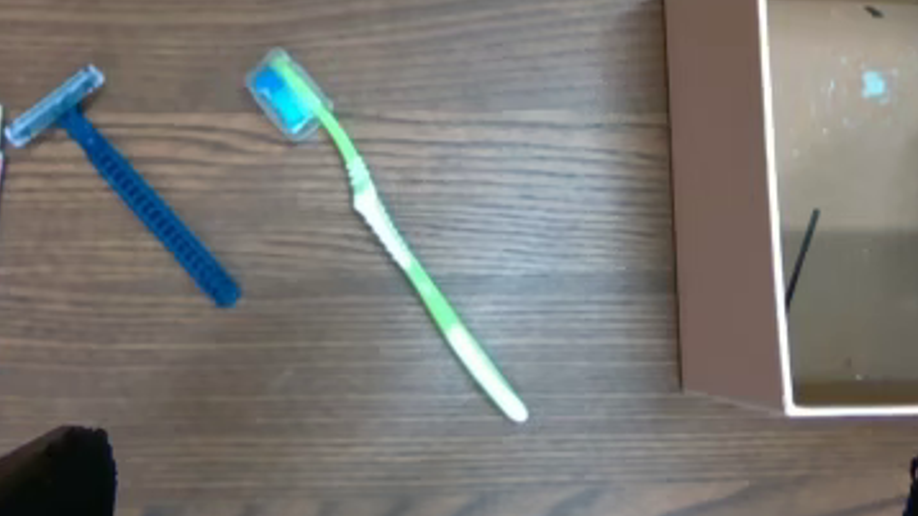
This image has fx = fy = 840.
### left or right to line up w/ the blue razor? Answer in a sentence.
In this image, the blue razor sits on the gripper's left.

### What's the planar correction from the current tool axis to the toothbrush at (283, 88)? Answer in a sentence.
The alignment correction needed for the toothbrush at (283, 88) in the tool frame is 9.4 cm to the left and 4.8 cm down.

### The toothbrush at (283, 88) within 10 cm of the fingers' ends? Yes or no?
no

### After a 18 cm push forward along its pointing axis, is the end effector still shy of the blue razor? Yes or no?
yes

